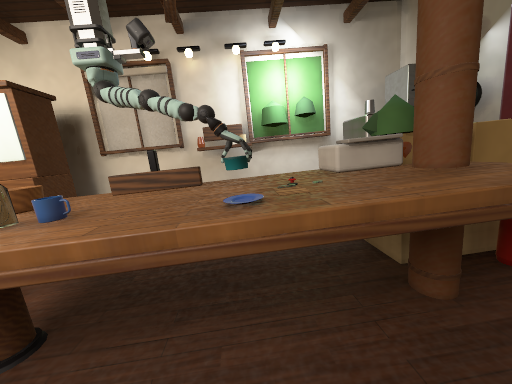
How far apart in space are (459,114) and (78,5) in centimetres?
213.5

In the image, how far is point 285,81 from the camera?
3308 mm

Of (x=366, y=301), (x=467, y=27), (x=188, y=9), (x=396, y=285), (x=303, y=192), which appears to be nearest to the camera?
(x=303, y=192)

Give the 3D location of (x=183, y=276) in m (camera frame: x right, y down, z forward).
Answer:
(-0.743, 0.866, 2.117)

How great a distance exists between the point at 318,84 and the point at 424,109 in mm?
2399

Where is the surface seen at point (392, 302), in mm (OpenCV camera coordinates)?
(988, 799, 1494)

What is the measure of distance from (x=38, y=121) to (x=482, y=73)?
5.188 m

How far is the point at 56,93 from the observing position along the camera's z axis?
3.104 meters

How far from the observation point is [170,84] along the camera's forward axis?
3.144m

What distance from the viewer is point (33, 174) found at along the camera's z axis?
234.5 cm

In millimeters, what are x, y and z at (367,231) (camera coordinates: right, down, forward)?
(401, 142, 743)

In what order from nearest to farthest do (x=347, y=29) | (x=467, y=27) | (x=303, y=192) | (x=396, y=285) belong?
(x=303, y=192), (x=467, y=27), (x=396, y=285), (x=347, y=29)

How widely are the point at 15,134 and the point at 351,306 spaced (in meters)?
3.681

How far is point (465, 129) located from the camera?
4.107 ft

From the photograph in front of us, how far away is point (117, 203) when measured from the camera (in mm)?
1297

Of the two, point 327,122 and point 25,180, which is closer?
point 25,180

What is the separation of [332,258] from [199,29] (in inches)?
145.05

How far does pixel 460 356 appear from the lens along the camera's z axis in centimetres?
108.8

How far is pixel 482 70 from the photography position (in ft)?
7.733

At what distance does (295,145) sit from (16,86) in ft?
11.571

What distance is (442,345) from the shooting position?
1154 millimetres

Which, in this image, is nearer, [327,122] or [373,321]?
[373,321]
